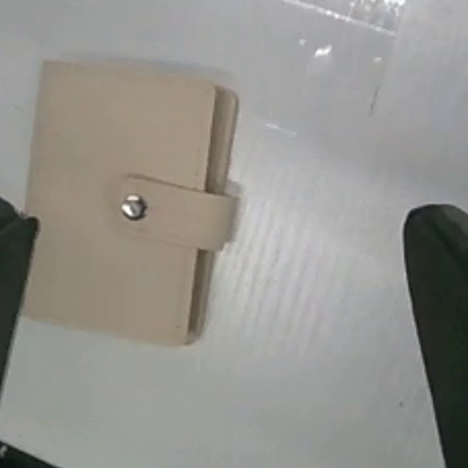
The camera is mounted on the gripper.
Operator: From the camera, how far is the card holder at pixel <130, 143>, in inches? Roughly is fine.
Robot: 12
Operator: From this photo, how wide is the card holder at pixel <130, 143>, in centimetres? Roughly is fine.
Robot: 8
